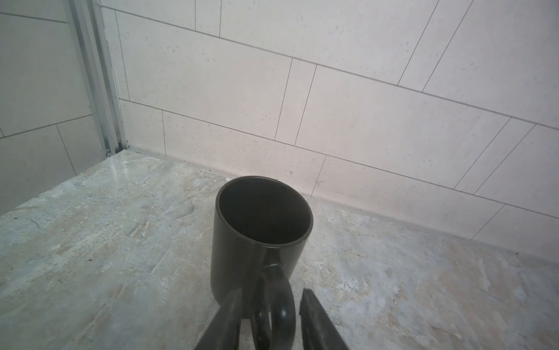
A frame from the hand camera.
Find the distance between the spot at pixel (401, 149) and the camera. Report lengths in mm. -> 332 mm or so.
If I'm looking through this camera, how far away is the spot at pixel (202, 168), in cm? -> It's 40 cm away.
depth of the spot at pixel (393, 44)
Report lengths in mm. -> It's roughly 267 mm from the lens.
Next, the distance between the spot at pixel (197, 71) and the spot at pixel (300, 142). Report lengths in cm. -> It comes to 20 cm.
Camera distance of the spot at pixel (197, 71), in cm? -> Its depth is about 32 cm.
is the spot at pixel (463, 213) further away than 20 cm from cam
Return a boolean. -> true
